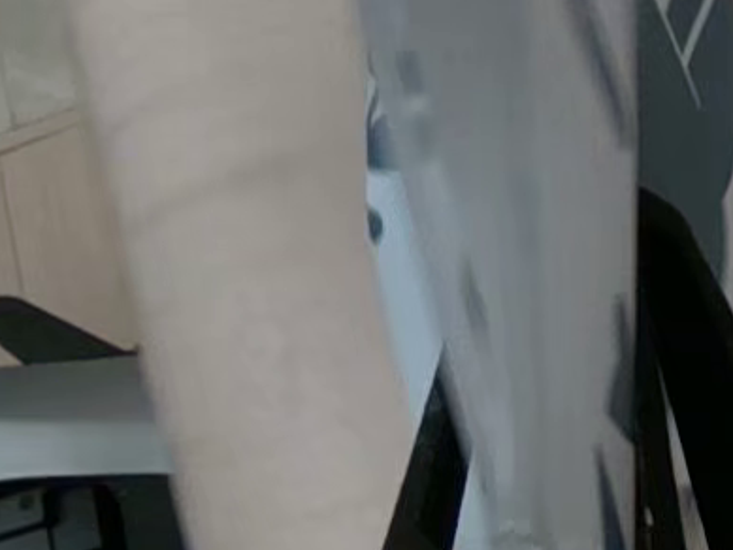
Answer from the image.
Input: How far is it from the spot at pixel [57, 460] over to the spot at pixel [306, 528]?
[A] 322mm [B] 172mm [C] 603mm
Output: [C]
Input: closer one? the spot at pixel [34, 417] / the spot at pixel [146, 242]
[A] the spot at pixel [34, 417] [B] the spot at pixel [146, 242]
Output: [B]
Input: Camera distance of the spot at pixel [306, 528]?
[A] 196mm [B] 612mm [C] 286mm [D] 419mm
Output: [A]
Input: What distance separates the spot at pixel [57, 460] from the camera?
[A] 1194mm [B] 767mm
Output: [B]
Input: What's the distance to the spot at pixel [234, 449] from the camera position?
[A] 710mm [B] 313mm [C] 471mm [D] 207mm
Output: [D]
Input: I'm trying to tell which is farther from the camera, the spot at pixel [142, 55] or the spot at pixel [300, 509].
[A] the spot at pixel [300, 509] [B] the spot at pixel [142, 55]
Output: [B]
